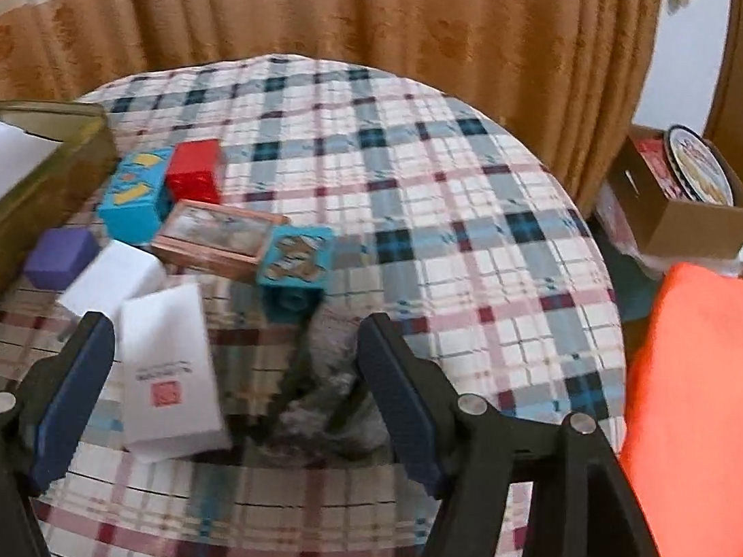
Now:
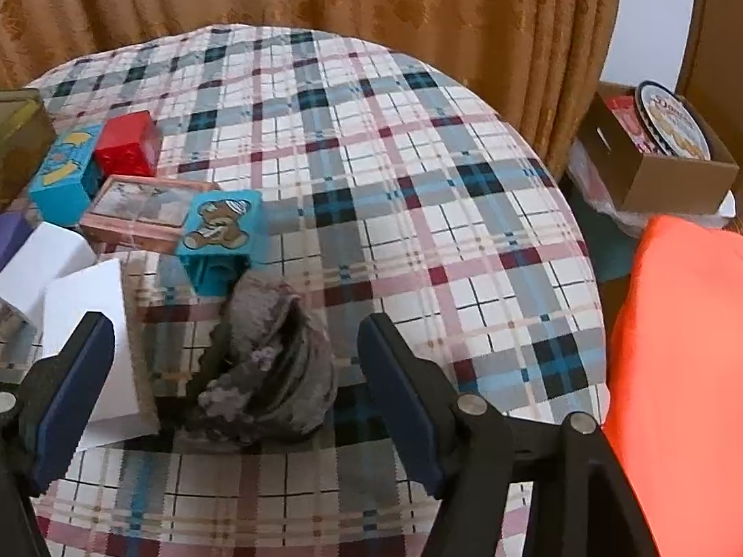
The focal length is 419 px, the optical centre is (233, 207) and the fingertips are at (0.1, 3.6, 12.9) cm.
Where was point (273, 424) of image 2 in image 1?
[346, 442]
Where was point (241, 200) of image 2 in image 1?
[316, 237]
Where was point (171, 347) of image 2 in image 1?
[243, 369]
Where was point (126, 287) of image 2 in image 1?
[204, 311]
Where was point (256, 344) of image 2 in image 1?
[335, 370]
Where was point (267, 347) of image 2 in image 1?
[345, 374]
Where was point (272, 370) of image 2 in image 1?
[349, 394]
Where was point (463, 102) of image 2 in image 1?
[511, 151]
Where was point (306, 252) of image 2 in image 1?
[369, 287]
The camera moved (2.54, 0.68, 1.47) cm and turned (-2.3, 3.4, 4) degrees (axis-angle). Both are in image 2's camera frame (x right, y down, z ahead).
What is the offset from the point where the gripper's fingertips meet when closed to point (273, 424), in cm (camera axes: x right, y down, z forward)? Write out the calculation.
Same point in image 1: (346, 442)
Lens distortion: too large to triangulate
Depth ≈ 11.9 cm
Right of the camera ≈ 1.3 cm
Down from the camera ≈ 6.9 cm
Offset = (right, down, depth) - fingertips = (1.3, 6.9, 11.9) - (0.1, 3.6, 12.9) = (1.2, 3.3, -1.0) cm
Would closing now pinch that exact spot? no
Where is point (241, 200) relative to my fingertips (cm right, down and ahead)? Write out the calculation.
Same point in image 1: (316, 237)
Lens distortion: small
Corrected for the turn = (316, 237) rotated by (2.3, -3.4, -4) degrees = (292, 215)
Shift in x = 292 - 241 = 51 px
Pixels from centre = 292 - 233 = 59 px
Depth = (focal length · move right - pixels from centre · move ahead) / shift = (419 · 2.54 - 59 · 1.47) / 51 = (1064.26 - 86.73) / 51 = 977.53 / 51 = 19.2 cm
Right of the camera = (x - centre x) · depth / focal length = (241 - 233) · 19.2 / 419 = 0.4 cm
Down from the camera = (y - centre y) · depth / focal length = (200 - 207) · 19.2 / 419 = -0.3 cm
Offset = (right, down, depth) - fingertips = (0.4, -0.3, 19.2) - (0.1, 3.6, 12.9) = (0.3, -3.9, 6.3) cm
Would closing now pinch that exact spot? no
